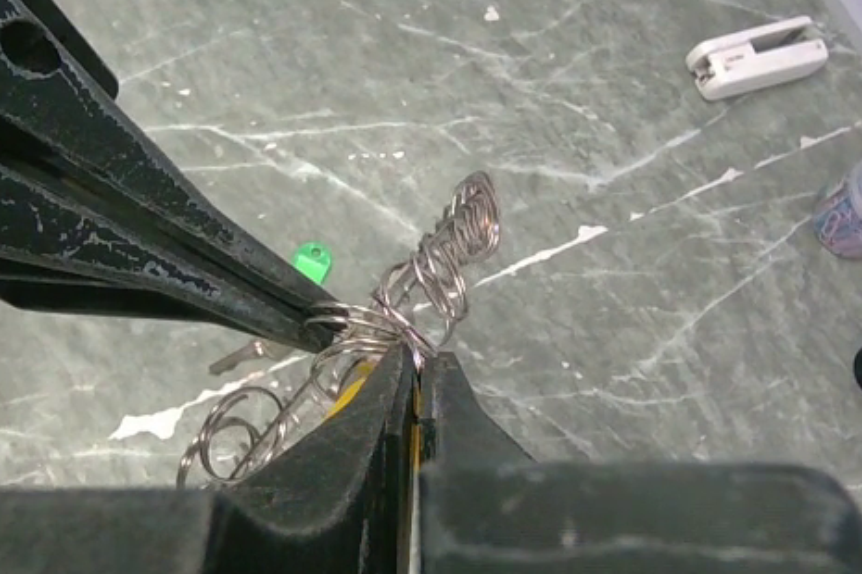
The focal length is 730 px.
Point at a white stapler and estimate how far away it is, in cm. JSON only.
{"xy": [775, 54], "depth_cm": 52.4}
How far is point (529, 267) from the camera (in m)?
0.472
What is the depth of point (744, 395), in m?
0.468
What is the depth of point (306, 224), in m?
0.457
